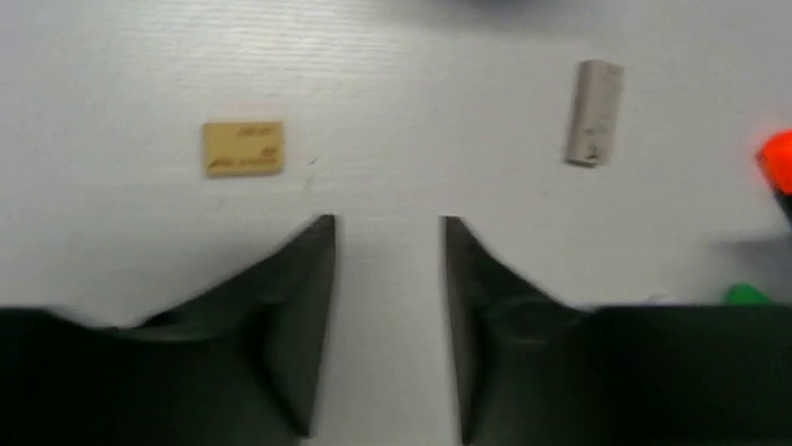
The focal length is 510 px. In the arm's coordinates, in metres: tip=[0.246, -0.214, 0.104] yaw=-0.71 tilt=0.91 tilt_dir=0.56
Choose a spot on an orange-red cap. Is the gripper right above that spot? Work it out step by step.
Orange-red cap: pixel (788, 164)
Spot straight below the gripper: (325, 198)
Offset right in the image: about 0.284 m
Offset up in the image: about 0.013 m
Image right, in the arm's axes = (cos(yaw), sin(yaw)) = (cos(-0.71), sin(-0.71)) = (0.758, -0.652)
Image up, in the arm's axes = (-sin(yaw), cos(yaw)) = (0.652, 0.758)
Move = offset right * image right + offset up * image up = 0.284 * (0.758, -0.652) + 0.013 * (0.652, 0.758) = (0.224, -0.175) m
Target = tip + move = (0.246, -0.214) + (0.224, -0.175) = (0.470, -0.389) m
Distance to move = sqrt(0.224^2 + (-0.175)^2) = 0.284 m
Lined up (within 0.02 m)? 0.284 >= 0.02, so no
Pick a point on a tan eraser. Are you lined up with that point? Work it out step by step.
Tan eraser: pixel (248, 148)
Spot straight below the gripper: (325, 198)
Offset right in the image: about -0.034 m
Offset up in the image: about 0.023 m
Image right, in the arm's axes = (cos(yaw), sin(yaw)) = (cos(-0.71), sin(-0.71)) = (0.758, -0.652)
Image up, in the arm's axes = (-sin(yaw), cos(yaw)) = (0.652, 0.758)
Move = offset right * image right + offset up * image up = -0.034 * (0.758, -0.652) + 0.023 * (0.652, 0.758) = (-0.011, 0.040) m
Target = tip + move = (0.246, -0.214) + (-0.011, 0.040) = (0.235, -0.174) m
Distance to move = sqrt((-0.011)^2 + 0.040^2) = 0.041 m
Lined up (within 0.02 m)? 0.041 >= 0.02, so no
